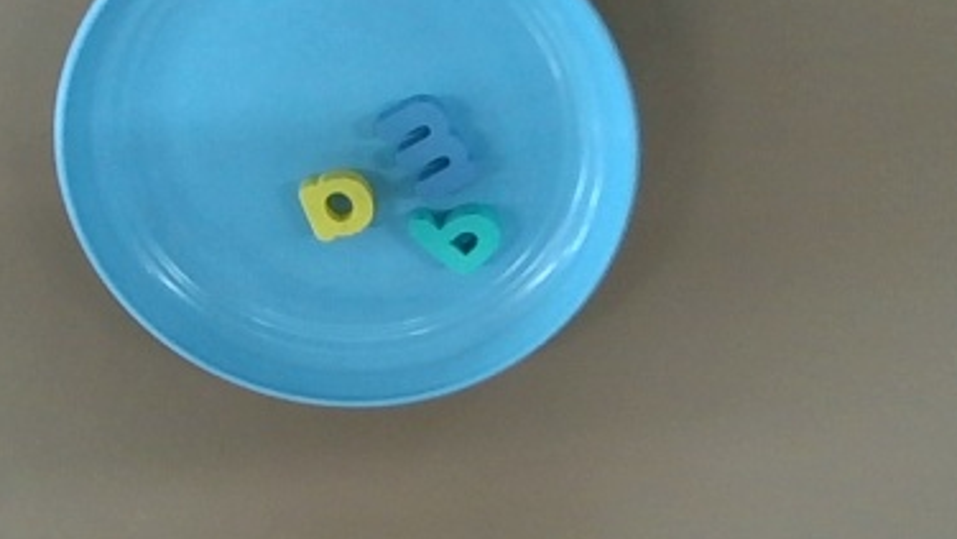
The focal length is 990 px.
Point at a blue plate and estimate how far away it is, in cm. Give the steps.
Location: (236, 65)
Endpoints: (57, 141), (636, 141)
Size in the image = 636 - 57 = 579 px
Real size: about 19.3 cm
Distance = focal length * real size / size in the image = 990 * 19.3 / 579 = 33.0 cm
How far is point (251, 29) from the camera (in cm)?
33.3
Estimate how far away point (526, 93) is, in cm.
33.8
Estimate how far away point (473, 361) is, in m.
0.371
